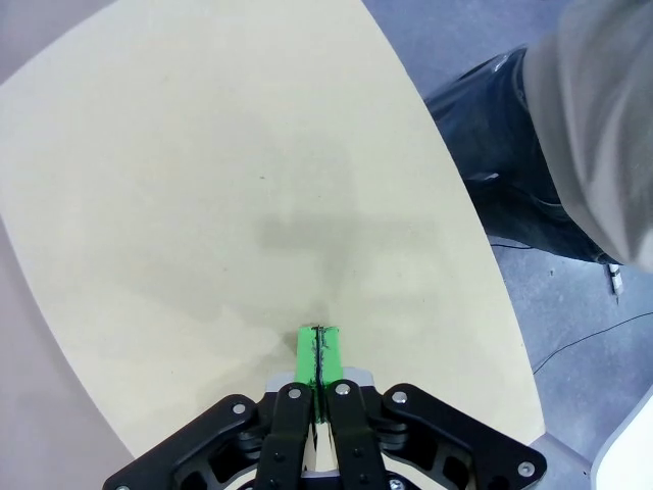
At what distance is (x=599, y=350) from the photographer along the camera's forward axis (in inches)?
54.48

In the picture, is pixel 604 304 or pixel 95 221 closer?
pixel 95 221

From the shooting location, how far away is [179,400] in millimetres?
151

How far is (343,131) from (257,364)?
0.363 ft

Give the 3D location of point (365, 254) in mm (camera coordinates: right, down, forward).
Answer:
(17, 1, 162)

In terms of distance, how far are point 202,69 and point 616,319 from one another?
77.79 inches

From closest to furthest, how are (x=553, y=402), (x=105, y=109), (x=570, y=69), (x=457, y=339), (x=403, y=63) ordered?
(x=105, y=109), (x=457, y=339), (x=570, y=69), (x=403, y=63), (x=553, y=402)

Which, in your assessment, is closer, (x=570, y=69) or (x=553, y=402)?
(x=570, y=69)

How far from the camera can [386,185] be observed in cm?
16.1

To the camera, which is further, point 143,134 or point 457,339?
point 457,339

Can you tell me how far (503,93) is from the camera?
42.7cm

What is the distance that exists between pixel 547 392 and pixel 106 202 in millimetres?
1730

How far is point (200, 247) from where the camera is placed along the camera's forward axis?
15.1cm

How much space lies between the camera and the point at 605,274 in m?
1.362

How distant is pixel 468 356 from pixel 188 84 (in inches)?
7.29

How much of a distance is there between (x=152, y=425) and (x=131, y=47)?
180 millimetres

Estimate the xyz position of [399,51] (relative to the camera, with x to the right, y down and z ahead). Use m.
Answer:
(0.264, -0.734, 1.193)

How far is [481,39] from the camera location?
4.100 ft

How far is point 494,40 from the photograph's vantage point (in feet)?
4.136

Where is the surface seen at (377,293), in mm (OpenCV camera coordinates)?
(22, 18, 164)

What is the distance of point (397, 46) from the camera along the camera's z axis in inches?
46.86

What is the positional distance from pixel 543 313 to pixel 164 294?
4.994ft

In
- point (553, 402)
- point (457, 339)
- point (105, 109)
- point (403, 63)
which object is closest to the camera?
point (105, 109)
